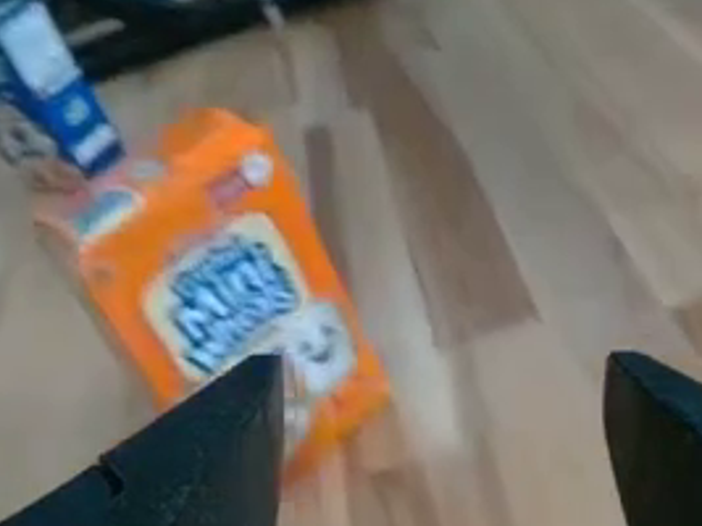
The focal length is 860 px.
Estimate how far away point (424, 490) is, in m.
0.292
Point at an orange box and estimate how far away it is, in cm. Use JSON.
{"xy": [190, 251], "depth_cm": 26.3}
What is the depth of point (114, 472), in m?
0.073
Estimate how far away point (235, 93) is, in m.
0.623
